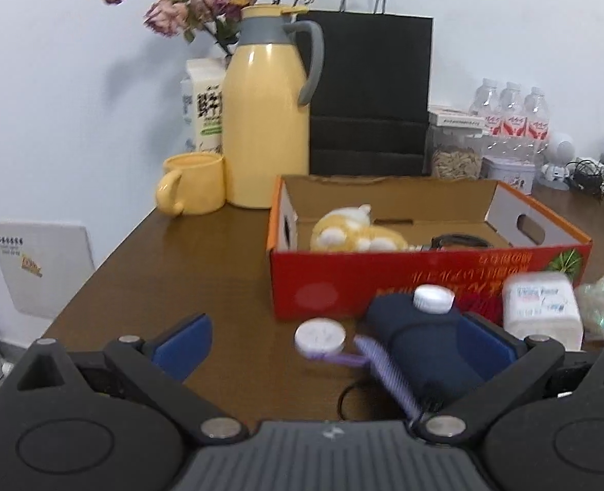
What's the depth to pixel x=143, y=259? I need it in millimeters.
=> The camera is 440 mm from pixel x=143, y=259.
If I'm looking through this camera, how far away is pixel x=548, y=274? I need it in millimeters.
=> Looks like 289 mm.
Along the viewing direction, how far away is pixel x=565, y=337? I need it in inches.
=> About 9.0 in.
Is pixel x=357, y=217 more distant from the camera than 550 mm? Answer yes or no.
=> no
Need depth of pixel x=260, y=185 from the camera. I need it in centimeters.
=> The depth is 57.4 cm.
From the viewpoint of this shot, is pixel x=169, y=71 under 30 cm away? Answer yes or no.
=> no
